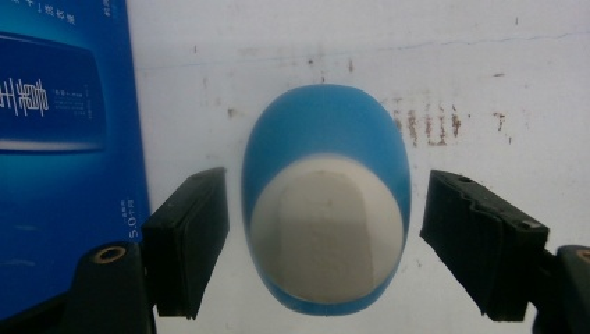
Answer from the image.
- the spot at [216, 75] depth (from camera) (cm): 25
- true distance the spot at [413, 20] to the blue box @ [66, 159] (cm): 26
